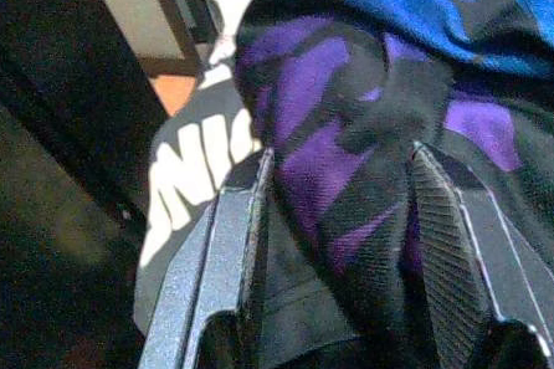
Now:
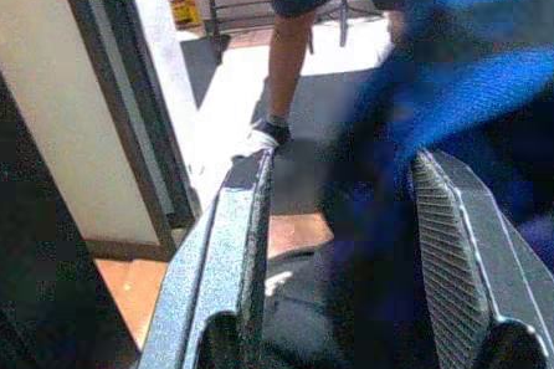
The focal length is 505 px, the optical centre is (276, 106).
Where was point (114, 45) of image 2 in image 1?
out of view
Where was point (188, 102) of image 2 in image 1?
out of view
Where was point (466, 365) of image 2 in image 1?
on the gripper
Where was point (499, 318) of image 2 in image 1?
on the gripper
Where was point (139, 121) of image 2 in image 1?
out of view
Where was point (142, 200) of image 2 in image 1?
[162, 11]
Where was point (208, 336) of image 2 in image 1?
on the gripper
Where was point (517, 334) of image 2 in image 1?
on the gripper
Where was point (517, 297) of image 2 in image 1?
on the gripper
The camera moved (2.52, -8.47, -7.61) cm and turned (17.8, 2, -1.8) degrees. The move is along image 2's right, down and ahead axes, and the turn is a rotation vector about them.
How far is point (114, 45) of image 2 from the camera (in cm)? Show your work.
Same point in image 1: out of view, so can't triangulate
Depth ≈ 100.6 cm
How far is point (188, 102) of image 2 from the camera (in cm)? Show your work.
Same point in image 1: out of view, so can't triangulate
Depth ≈ 127.0 cm
